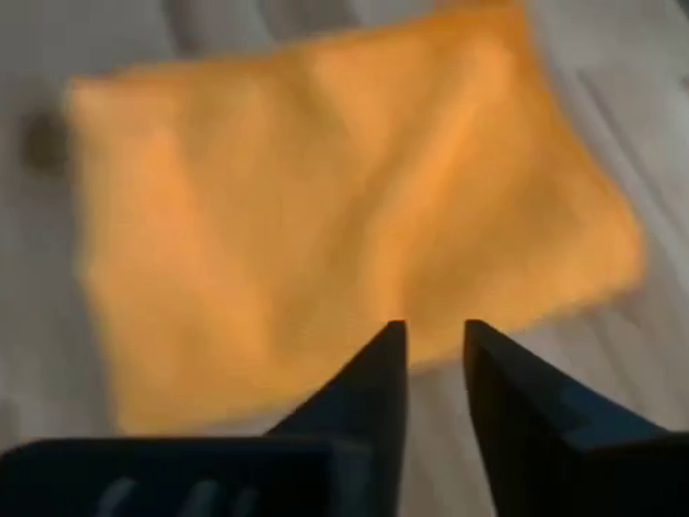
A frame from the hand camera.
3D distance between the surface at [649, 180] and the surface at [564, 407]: 7 in
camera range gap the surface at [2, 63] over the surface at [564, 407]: 6 in
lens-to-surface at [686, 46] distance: 9 in
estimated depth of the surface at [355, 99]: 8 in
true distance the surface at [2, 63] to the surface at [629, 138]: 11 in
